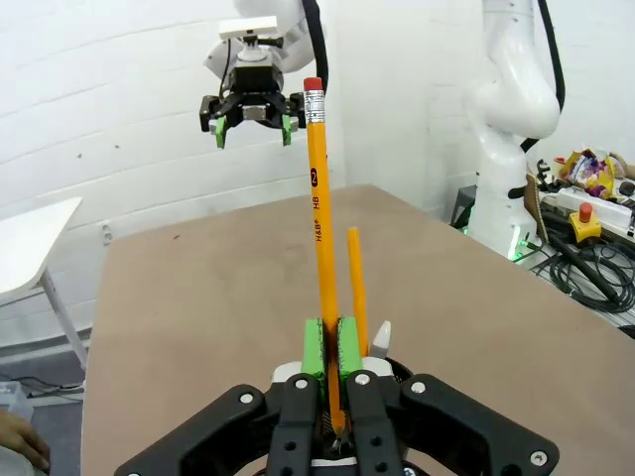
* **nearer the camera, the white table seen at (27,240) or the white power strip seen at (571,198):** The white table
